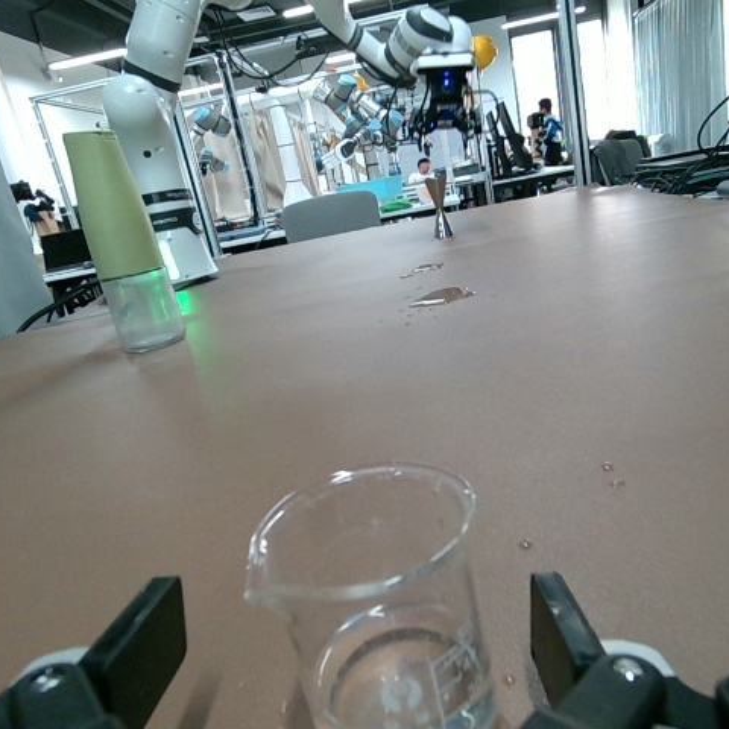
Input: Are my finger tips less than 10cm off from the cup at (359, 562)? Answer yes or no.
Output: yes
